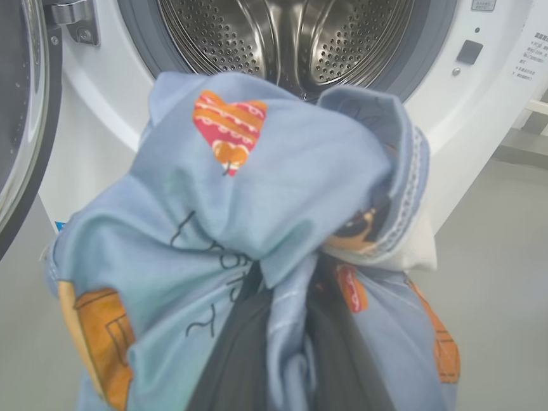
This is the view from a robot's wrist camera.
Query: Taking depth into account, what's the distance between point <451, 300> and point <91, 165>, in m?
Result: It comes to 0.676 m.
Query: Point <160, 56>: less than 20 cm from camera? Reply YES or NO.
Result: NO
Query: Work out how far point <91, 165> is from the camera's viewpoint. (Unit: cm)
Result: 38.5 cm, roughly.
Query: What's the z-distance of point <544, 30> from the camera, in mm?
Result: That's 275 mm.
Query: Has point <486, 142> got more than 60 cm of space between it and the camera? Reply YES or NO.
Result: NO
